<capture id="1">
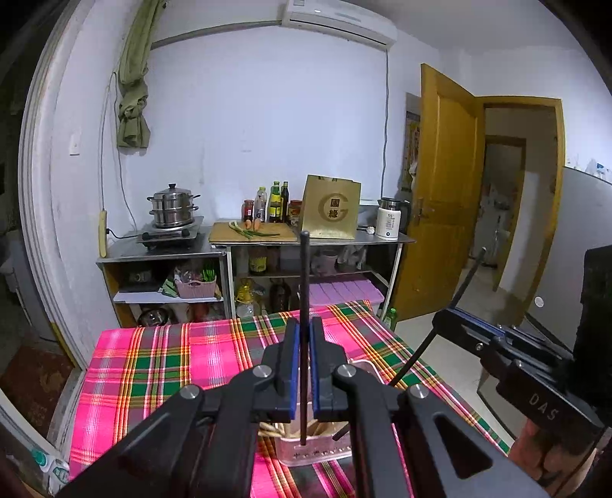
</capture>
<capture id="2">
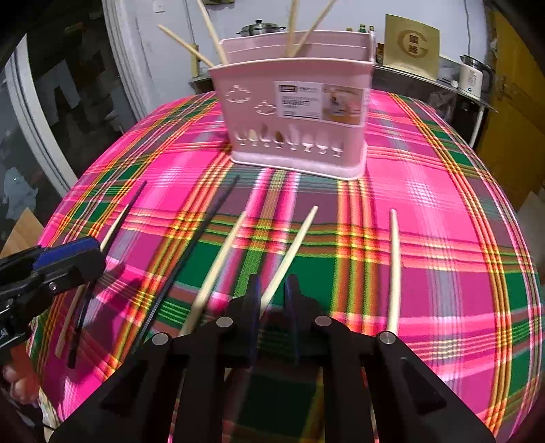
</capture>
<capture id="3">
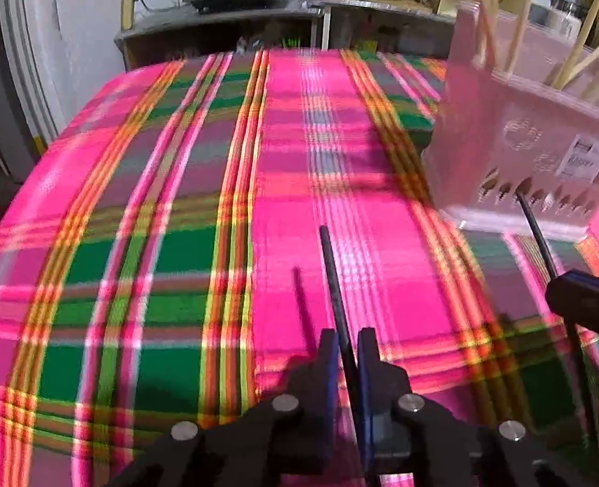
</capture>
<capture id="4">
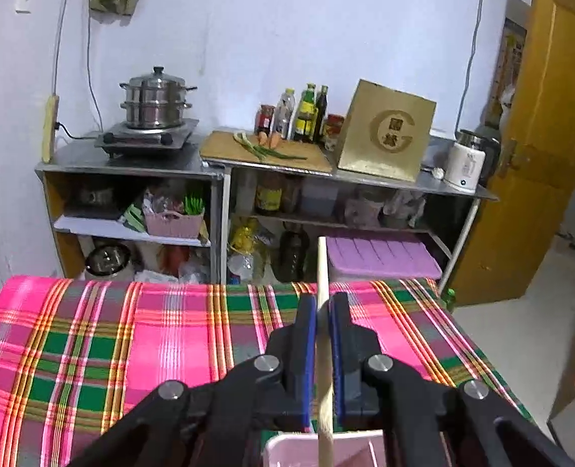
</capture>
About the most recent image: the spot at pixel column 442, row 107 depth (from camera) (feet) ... 4.4
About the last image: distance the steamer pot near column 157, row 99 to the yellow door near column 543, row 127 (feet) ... 5.5
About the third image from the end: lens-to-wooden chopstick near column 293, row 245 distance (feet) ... 0.5
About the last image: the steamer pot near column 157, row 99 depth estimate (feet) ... 3.1
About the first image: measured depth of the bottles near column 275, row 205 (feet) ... 4.9
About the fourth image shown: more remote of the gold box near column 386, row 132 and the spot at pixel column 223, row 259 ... spot at pixel column 223, row 259
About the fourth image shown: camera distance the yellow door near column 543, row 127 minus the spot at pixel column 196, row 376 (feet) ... 2.3
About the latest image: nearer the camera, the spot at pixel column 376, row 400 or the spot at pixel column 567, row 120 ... spot at pixel column 376, row 400
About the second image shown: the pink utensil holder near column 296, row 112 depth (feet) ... 0.5
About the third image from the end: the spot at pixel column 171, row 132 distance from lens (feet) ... 1.1
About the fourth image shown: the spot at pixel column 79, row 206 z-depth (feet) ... 3.5
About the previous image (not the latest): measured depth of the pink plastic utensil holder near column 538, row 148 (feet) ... 0.5
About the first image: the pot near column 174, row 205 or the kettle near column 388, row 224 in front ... pot
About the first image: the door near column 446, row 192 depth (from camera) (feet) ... 4.6
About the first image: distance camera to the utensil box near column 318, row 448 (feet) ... 0.8
